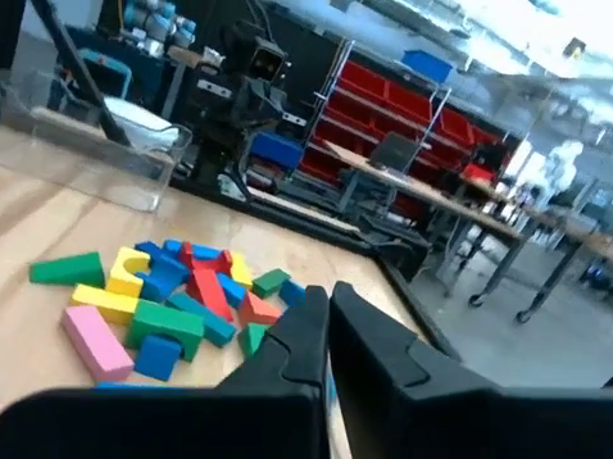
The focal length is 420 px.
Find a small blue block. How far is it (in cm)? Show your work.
Position in the image: (160, 351)
Edges: (151, 376), (165, 339)
Size in the image = √((165 - 151)² + (376 - 339)²) = 40 px
True size ≈ 3.0 cm
Distance = focal length · true size / size in the image = 420 · 3.0 / 40 = 31.5 cm
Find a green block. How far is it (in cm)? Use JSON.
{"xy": [72, 271], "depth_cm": 37.9}
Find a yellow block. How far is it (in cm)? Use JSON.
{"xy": [132, 260], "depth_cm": 41.4}
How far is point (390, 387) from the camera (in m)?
0.060
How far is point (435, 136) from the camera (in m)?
4.004
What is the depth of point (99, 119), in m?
0.685
